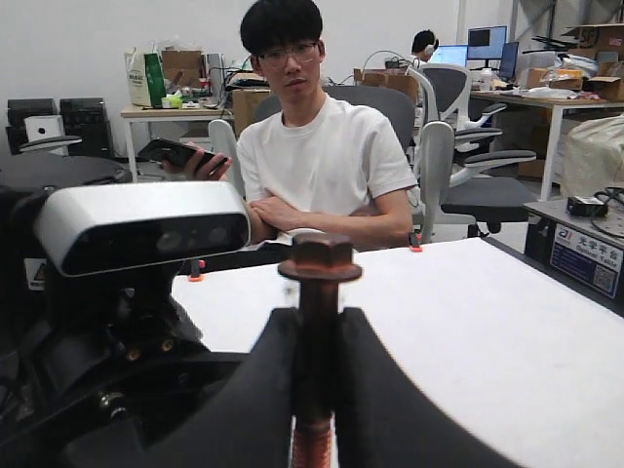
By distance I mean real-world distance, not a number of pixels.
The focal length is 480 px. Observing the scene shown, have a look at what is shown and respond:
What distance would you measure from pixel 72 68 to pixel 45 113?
0.407 metres

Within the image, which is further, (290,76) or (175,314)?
(290,76)

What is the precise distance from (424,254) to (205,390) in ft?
1.913

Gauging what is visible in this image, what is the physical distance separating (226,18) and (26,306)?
3973 mm

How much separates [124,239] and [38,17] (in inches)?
162.66

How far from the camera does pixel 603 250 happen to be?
635 mm

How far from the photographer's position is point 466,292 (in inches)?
23.39

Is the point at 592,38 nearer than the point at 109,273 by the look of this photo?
No

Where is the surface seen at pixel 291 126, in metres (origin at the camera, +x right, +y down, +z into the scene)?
(-0.062, -0.192, 1.043)

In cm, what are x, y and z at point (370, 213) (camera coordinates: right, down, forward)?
(11.4, -0.1, 105.5)

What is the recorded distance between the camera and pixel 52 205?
149mm

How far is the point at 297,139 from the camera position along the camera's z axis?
1030mm

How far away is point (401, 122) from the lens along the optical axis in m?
1.160

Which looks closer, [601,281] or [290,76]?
[601,281]

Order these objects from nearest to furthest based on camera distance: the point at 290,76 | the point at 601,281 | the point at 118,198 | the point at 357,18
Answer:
the point at 118,198 < the point at 601,281 < the point at 290,76 < the point at 357,18

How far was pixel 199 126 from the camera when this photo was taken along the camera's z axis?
3.107m

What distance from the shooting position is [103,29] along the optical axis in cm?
360.5

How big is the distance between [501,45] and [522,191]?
2898 mm

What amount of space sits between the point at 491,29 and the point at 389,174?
159.88 inches

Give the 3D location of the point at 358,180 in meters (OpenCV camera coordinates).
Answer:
(0.086, -0.071, 1.028)

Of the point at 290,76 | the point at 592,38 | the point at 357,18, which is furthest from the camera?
the point at 357,18

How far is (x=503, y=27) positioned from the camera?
4.389 metres

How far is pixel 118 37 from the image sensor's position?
11.951 feet
